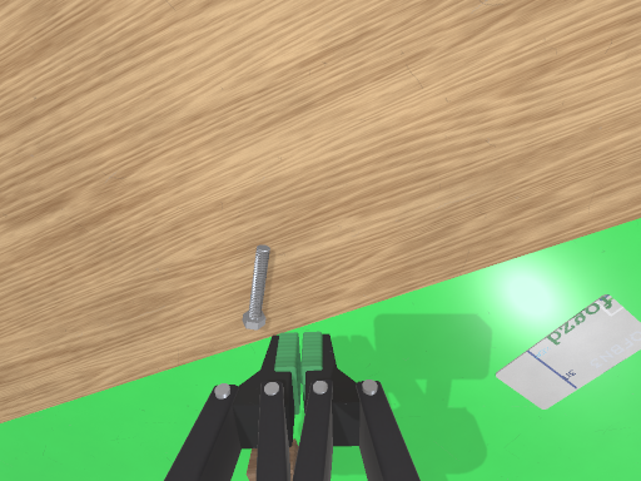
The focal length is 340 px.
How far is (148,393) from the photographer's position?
254mm

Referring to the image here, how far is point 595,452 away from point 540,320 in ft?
0.480

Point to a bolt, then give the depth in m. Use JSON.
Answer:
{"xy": [257, 293], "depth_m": 0.201}

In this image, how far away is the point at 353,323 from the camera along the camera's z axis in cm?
22.1

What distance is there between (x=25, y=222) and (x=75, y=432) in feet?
0.604

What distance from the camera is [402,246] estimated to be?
196 mm

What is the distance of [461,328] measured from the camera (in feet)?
0.721

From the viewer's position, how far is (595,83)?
158mm

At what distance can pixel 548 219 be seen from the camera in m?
0.187

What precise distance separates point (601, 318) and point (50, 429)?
0.408 metres

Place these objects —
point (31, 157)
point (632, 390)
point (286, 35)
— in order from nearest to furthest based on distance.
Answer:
point (286, 35)
point (31, 157)
point (632, 390)

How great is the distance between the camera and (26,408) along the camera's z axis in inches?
10.40

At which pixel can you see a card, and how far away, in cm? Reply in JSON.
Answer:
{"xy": [575, 353], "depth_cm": 22.4}

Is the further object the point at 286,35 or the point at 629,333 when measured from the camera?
the point at 629,333

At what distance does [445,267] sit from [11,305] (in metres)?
0.276

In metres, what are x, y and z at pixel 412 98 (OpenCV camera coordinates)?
(0.044, -0.068, 0.163)

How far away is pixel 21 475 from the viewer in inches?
11.87

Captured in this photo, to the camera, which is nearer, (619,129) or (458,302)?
(619,129)

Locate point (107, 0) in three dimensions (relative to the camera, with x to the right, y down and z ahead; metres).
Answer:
(-0.094, -0.105, 0.150)
